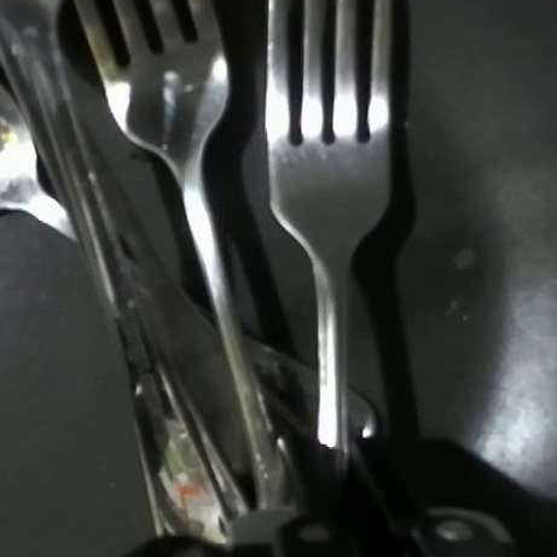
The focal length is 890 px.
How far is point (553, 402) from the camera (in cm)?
17.5
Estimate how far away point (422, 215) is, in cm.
18.3
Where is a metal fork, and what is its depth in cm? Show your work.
Location: (326, 115)
Edges: (274, 211), (383, 212)
Size in pixels = sqrt((383 - 274)^2 + (212 - 211)^2) = 109 px
Physical size ≈ 2.2 cm
Distance from the camera = focal length * physical size / size in pixels = 890 * 2.2 / 109 = 18.0 cm
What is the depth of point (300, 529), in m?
0.128
